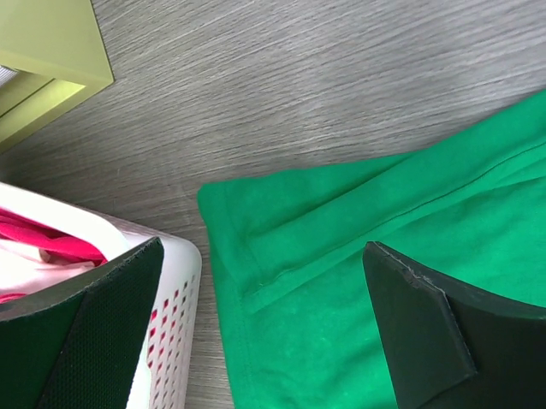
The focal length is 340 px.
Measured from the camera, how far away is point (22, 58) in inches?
8.30

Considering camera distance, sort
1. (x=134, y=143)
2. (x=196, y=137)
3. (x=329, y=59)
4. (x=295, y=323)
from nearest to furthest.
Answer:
(x=329, y=59), (x=295, y=323), (x=196, y=137), (x=134, y=143)

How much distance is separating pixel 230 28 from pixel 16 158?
0.861ft

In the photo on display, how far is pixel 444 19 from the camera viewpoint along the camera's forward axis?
0.177 meters

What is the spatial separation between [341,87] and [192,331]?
0.682 ft

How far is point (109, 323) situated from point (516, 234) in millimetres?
188

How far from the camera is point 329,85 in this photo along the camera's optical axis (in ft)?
0.670

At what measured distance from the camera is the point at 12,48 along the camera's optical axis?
0.671 feet

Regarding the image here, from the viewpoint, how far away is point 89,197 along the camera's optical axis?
29.8cm

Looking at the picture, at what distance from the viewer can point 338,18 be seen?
0.650 ft

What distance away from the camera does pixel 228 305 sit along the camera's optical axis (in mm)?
247

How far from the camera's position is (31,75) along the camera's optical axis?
0.254 meters

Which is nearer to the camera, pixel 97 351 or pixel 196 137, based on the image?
pixel 97 351

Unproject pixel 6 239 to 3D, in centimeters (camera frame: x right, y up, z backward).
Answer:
(-17.3, -2.2, -21.5)

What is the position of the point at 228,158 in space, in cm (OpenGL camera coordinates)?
(-3.1, 3.2, -23.8)

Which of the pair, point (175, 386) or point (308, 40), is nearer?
point (308, 40)

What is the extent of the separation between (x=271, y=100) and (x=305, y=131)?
31mm

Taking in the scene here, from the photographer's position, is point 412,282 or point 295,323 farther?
point 295,323

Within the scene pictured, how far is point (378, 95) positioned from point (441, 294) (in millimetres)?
139

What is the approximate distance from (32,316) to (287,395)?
20.9 centimetres

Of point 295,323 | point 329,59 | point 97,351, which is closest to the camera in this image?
point 97,351

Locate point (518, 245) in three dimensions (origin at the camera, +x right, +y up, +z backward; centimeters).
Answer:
(12.6, -2.1, -17.0)

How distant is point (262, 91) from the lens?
22.2cm
